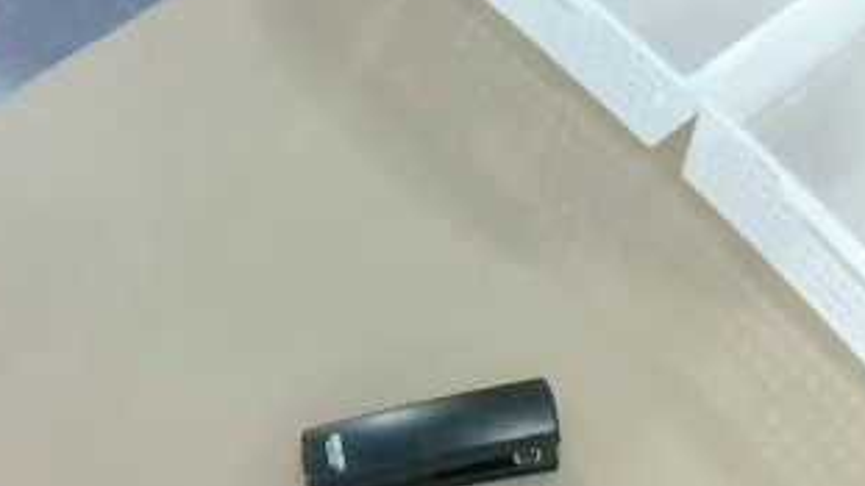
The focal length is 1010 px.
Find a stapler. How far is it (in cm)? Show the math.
Location: (429, 445)
Endpoints: (304, 466), (556, 423)
Apparent size = sqrt((556 - 304)^2 + (466 - 423)^2) = 256 px
True size ≈ 11.2 cm
Distance = focal length * true size / apparent size = 1010 * 11.2 / 256 = 44.2 cm
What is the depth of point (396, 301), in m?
0.51
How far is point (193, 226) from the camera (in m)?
0.53
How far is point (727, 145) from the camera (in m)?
0.47
